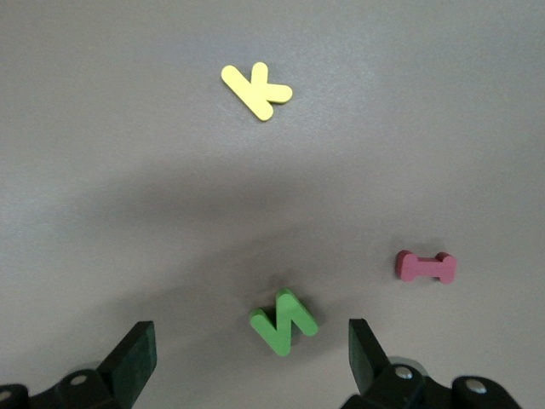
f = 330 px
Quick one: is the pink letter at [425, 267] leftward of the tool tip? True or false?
false
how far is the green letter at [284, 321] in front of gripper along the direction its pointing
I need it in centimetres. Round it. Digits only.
2
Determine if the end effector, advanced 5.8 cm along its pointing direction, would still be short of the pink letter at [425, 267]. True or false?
false
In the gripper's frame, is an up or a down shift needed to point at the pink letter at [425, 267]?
up
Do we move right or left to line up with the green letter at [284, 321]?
right
